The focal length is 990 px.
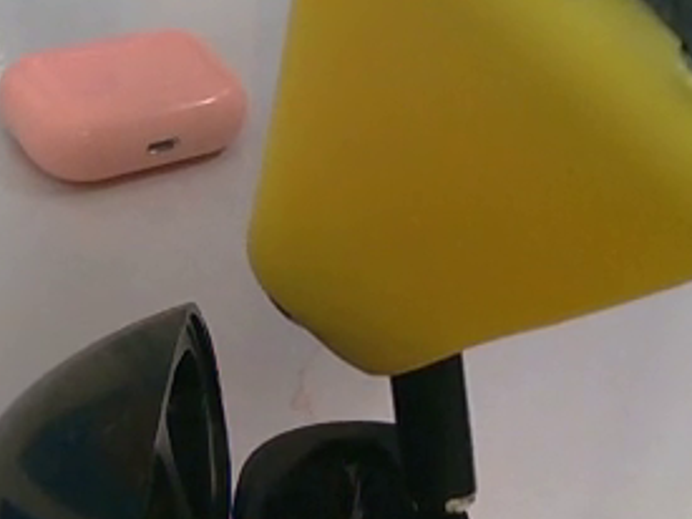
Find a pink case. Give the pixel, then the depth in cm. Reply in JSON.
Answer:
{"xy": [124, 107], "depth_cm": 25.0}

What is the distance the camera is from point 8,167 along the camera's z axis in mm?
257

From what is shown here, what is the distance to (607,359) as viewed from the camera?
0.733ft

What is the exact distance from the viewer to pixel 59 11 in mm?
326

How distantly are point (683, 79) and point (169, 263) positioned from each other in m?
0.19

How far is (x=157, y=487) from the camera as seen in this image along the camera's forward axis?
0.213 feet

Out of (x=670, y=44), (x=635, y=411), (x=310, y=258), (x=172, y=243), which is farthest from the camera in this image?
(x=172, y=243)

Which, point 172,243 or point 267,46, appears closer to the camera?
point 172,243

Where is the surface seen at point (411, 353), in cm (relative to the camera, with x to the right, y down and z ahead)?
(0.5, 0.7, 7.1)

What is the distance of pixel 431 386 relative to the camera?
0.257ft

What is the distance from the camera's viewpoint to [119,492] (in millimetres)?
61

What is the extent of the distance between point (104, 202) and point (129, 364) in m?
0.18

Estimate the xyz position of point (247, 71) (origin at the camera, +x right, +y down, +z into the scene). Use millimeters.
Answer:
(-30, -56, 309)

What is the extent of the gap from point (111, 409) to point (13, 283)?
0.540 feet

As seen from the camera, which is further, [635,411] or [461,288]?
[635,411]

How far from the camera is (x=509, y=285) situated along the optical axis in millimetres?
61

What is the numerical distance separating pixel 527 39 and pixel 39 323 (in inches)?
7.10

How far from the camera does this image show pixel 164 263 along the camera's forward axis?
233 millimetres
